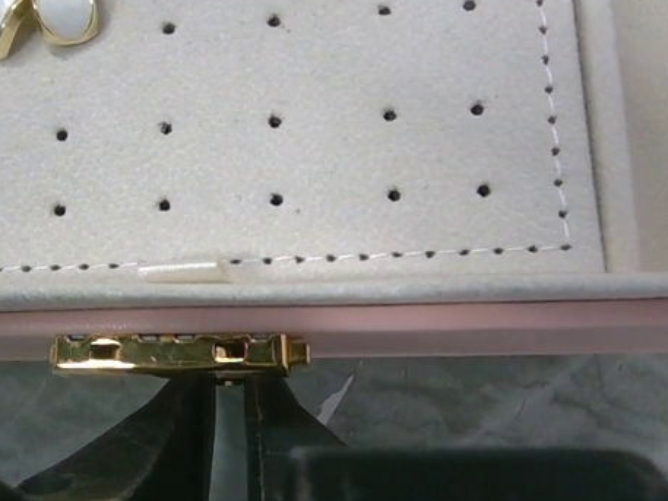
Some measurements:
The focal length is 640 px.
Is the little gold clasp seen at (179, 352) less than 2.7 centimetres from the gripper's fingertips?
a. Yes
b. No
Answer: b
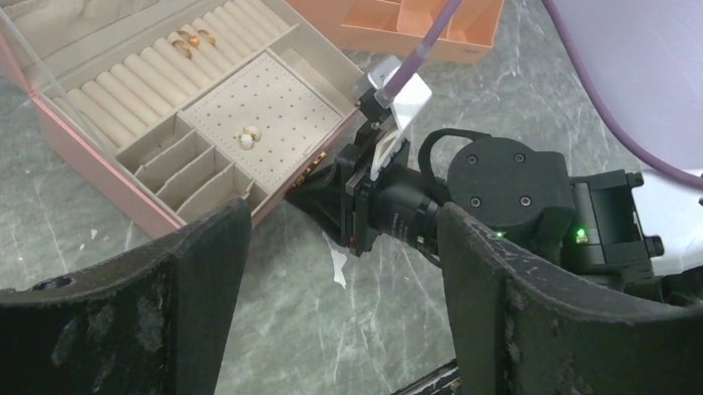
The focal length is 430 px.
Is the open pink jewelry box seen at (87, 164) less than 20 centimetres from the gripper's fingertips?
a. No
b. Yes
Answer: a
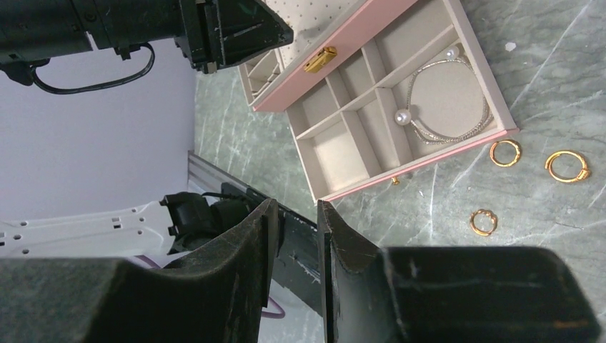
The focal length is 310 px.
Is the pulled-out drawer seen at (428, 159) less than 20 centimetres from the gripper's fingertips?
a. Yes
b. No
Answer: a
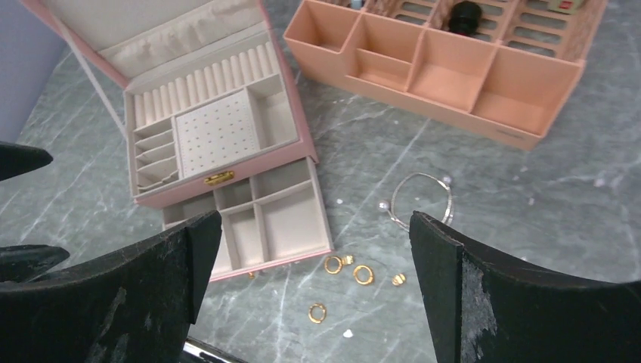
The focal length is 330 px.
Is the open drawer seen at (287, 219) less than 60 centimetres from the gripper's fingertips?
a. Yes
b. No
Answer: a
